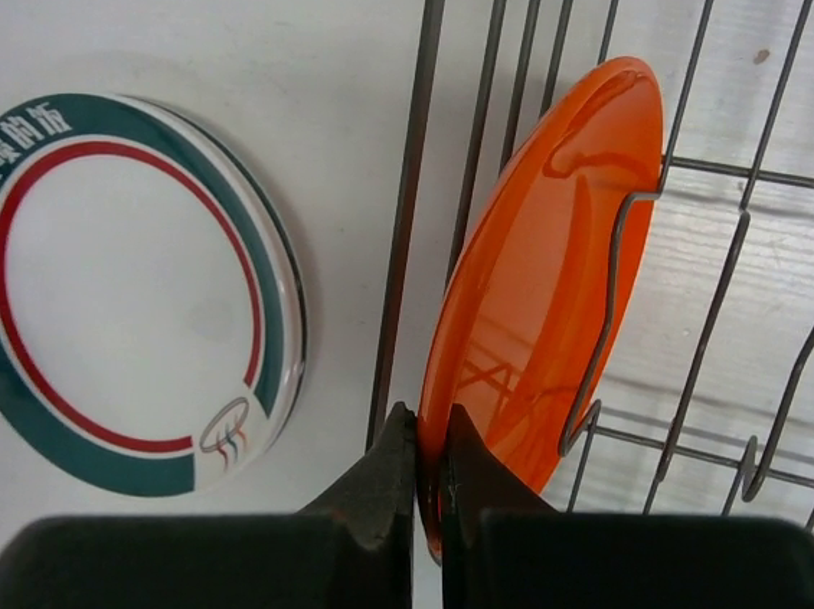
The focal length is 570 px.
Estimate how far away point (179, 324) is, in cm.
28.2
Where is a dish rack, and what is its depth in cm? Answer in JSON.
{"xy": [748, 467], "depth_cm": 24.0}
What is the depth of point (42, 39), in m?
0.275
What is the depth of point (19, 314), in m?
0.299
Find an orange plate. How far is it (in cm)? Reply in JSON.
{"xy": [523, 308], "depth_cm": 17.7}
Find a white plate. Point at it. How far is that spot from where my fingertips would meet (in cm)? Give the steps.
Where the fingertips would meet: pixel (425, 416), depth ≈ 14.9 cm
White plate: pixel (136, 327), depth ≈ 29.0 cm
Forward = object depth − fingertip depth = 29.0 − 14.9 = 14.1 cm
Right of the fingertips ≈ -15.1 cm
Down from the fingertips ≈ -2.3 cm
Total distance = √(forward² + right² + down²) = √(14.1² + (-15.1)² + (-2.3)²) = 20.8 cm
